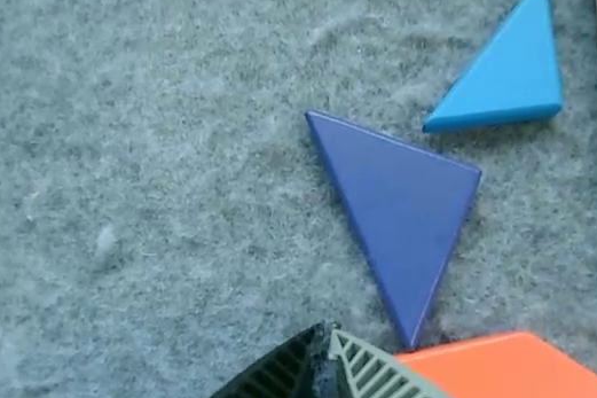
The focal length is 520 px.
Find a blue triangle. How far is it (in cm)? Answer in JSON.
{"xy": [512, 84], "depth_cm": 12.7}
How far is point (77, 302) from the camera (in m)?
0.141
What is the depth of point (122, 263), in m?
0.141
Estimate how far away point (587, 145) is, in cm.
13.3
